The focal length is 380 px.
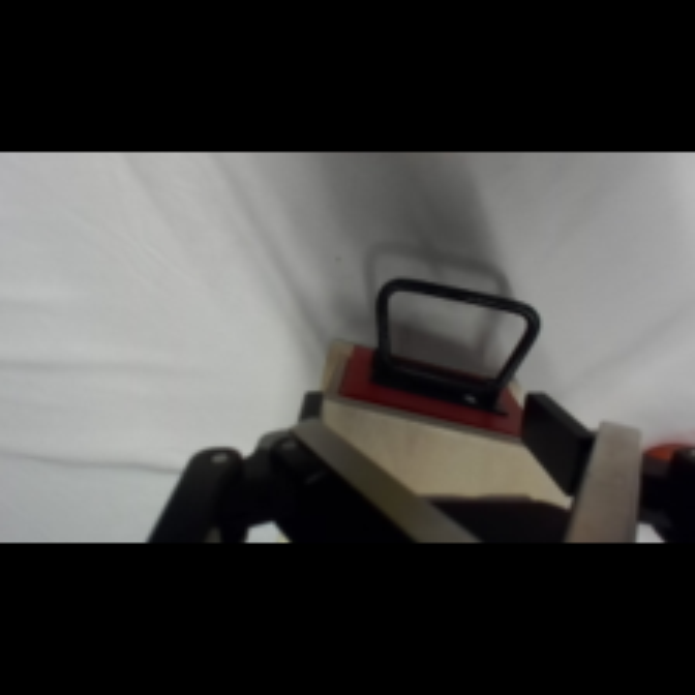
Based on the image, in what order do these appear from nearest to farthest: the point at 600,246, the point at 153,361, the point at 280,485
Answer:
1. the point at 280,485
2. the point at 600,246
3. the point at 153,361

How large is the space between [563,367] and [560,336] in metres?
0.03

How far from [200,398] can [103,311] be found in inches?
4.32

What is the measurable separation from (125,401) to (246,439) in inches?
4.66

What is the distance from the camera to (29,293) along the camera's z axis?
0.32 metres

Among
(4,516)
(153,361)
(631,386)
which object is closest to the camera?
(631,386)

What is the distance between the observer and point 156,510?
389mm

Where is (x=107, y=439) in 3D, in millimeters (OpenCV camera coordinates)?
(-236, 85, 367)

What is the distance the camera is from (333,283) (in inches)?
11.62

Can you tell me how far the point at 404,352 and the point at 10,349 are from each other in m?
0.36

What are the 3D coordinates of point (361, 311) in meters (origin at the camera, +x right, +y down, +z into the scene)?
(0.010, -0.032, 0.300)

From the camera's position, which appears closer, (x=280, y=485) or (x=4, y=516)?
(x=280, y=485)

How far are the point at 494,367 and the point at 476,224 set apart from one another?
0.371 ft

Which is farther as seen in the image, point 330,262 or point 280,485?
point 330,262

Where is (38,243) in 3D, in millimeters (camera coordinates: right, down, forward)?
(-255, -90, 309)

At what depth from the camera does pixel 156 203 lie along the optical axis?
0.29m

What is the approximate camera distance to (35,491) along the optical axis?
1.306ft

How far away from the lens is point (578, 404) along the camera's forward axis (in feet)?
1.01

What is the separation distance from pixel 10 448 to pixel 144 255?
263mm

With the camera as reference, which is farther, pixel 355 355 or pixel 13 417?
pixel 13 417

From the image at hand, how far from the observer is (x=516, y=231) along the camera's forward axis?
0.27 m

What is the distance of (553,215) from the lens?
263 mm

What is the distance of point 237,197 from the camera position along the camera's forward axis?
11.07 inches
